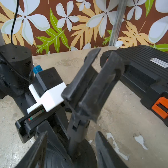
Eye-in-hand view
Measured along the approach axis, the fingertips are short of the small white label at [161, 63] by 28.8 cm.
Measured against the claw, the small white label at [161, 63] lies right.
